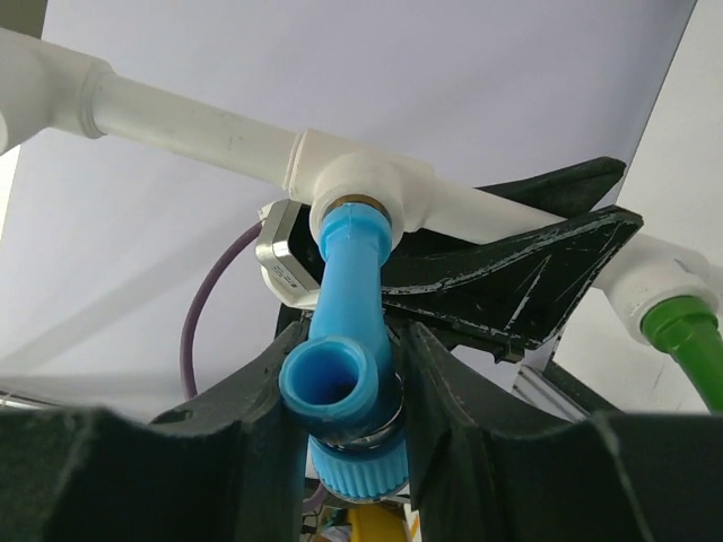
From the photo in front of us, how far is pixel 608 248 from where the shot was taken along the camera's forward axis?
7.71 inches

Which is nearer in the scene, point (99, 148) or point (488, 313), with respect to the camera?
point (488, 313)

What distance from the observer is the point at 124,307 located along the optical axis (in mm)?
715

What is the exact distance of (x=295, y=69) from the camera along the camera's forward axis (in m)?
0.682

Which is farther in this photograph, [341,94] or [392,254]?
[341,94]

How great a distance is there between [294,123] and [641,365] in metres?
0.605

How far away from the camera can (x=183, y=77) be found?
2.172ft

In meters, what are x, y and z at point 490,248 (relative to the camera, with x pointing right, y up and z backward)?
(0.060, 0.013, -0.208)

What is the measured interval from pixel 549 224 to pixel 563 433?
0.195 meters

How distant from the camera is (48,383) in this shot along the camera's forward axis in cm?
72.5

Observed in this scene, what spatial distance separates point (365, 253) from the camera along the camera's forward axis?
0.144m

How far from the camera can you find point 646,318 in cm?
19.6

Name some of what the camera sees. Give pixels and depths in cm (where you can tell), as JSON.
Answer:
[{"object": "white tee", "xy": [367, 193], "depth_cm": 16.7}, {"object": "light blue water faucet", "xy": [341, 339]}]

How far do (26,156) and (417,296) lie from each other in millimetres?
704

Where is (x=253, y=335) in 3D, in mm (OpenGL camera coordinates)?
(-187, -101, -753)

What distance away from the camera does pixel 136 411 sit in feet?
2.485

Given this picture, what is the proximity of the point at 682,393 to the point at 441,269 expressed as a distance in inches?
17.81

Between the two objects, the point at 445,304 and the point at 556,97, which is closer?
the point at 445,304
